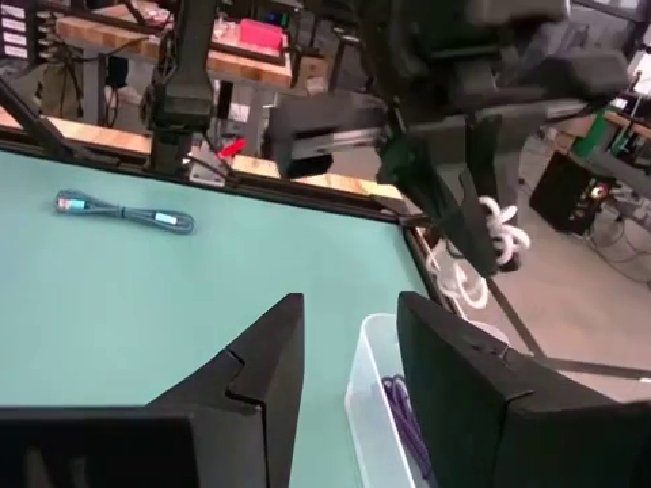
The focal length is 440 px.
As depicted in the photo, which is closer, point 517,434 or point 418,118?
point 517,434

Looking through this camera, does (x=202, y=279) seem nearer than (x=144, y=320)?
No

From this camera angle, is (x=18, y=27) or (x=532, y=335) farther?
(x=532, y=335)

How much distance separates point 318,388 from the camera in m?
0.393

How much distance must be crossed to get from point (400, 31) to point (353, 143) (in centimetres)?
6.2

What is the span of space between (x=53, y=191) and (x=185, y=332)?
0.944 ft

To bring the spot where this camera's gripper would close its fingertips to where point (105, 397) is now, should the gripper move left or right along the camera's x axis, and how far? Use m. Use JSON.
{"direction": "left", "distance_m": 0.175}

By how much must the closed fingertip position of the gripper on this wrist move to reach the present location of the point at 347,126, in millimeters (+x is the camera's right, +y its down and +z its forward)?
(1, -70, 89)

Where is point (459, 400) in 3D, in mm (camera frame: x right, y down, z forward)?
(22, 25, 72)

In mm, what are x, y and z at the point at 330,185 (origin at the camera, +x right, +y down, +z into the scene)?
(8, -101, 757)

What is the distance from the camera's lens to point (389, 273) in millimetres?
585

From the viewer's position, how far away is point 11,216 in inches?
18.91

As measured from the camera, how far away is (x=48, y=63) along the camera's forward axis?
61.18 inches

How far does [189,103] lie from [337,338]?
0.357 metres

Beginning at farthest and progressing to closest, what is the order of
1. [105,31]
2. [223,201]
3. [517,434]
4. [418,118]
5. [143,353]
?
[105,31] > [223,201] > [143,353] > [418,118] > [517,434]

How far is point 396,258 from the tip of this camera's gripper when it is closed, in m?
0.522

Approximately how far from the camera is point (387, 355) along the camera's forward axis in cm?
39.7

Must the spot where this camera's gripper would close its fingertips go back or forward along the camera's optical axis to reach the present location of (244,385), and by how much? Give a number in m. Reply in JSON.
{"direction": "back", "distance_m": 0.046}

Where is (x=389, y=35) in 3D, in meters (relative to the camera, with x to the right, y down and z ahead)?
(0.032, -0.105, 0.221)

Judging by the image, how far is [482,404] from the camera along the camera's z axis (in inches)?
2.54

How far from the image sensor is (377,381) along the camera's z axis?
33.7 cm

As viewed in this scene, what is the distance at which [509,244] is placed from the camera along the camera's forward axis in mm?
208

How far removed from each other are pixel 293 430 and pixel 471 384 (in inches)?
1.47

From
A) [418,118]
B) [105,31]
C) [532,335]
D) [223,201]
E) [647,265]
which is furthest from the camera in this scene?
[647,265]

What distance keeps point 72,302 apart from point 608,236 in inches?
146.23

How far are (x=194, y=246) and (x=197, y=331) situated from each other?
141 mm

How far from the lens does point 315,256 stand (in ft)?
1.888
